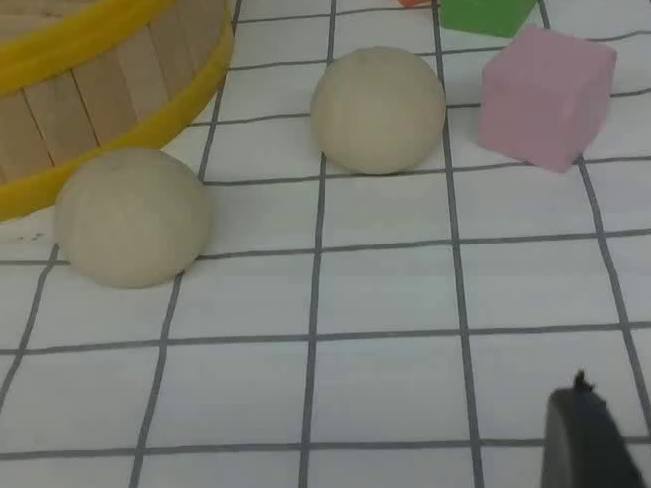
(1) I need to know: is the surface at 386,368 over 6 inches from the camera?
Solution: yep
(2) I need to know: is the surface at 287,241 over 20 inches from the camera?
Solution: nope
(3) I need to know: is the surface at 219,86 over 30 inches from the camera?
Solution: nope
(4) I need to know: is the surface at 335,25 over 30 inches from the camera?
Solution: nope
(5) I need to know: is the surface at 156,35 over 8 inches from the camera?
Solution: yep
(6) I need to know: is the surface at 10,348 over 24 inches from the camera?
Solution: nope
